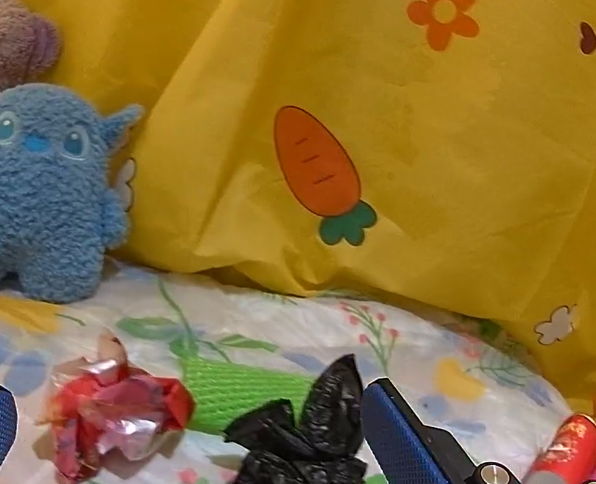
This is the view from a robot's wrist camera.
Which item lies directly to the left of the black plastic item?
The green netted item.
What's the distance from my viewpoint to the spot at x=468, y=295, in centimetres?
46.8
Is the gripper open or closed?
The gripper is open.
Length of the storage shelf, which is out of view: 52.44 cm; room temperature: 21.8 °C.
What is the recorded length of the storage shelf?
The recorded length of the storage shelf is 52.44 cm.
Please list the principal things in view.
Blue plush toy, yellow printed fabric, floral cloth, red crumpled wrapper, green netting, black plastic, red cylindrical object, gripper jaws.
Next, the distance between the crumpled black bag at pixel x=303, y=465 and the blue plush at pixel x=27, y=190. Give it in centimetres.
29.3
